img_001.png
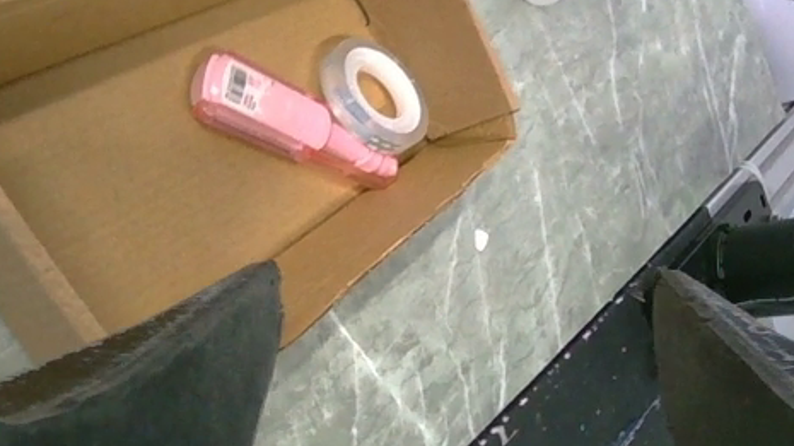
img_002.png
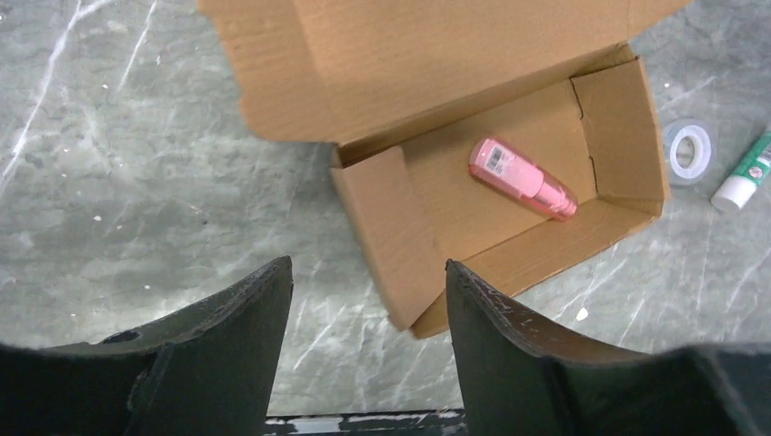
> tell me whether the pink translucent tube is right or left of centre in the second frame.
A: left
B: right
B: right
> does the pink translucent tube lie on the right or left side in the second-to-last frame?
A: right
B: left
B: left
